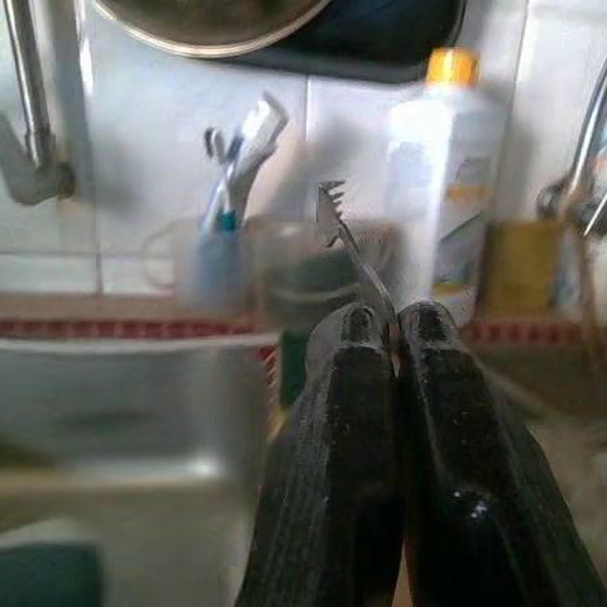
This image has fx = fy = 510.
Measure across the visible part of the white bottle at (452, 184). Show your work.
Real size ~ 8.5 cm
Edges: (388, 174), (491, 191)
Size in pixels = sqrt((491 - 388)**2 + (191 - 174)**2) = 104 px
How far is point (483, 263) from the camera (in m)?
0.497
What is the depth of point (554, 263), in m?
0.494
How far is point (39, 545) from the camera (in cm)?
30.8
